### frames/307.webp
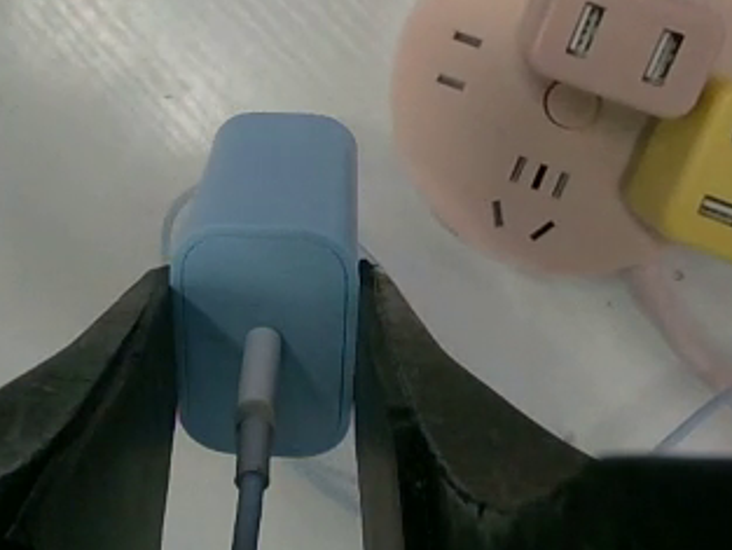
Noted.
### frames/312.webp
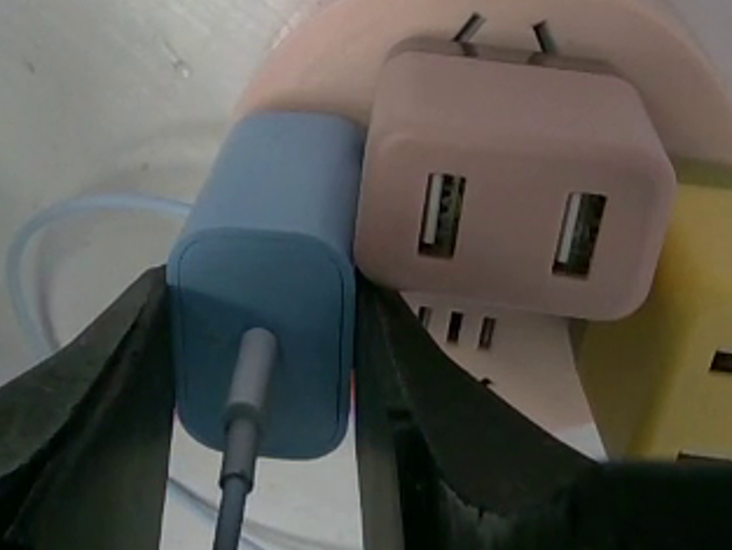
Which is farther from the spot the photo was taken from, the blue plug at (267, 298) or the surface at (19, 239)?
The surface at (19, 239).
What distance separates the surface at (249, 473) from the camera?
About 12.0 centimetres.
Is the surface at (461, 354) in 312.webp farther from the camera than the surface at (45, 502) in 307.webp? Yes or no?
Yes.
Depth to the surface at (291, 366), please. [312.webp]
About 13.7 centimetres.
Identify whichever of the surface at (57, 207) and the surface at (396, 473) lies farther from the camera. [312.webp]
The surface at (57, 207).
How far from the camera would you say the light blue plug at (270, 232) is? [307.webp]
About 13.0 centimetres.
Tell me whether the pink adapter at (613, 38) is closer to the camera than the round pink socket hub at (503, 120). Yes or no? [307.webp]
Yes.
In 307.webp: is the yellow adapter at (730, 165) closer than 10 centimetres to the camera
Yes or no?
No.
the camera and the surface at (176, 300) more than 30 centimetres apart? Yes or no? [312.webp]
No.
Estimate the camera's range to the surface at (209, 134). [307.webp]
About 29.7 centimetres.
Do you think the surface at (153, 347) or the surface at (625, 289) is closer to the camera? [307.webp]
The surface at (153, 347).
